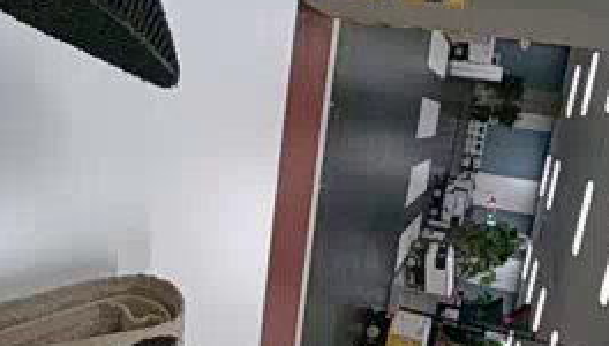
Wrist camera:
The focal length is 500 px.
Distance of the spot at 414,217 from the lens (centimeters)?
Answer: 743.3 centimeters
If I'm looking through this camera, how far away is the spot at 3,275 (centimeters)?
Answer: 24.7 centimeters
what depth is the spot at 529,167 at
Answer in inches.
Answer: 465.1 inches
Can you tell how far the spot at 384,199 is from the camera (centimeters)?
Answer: 520.1 centimeters
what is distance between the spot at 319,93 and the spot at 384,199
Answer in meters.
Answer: 2.455 meters
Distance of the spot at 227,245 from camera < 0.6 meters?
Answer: yes
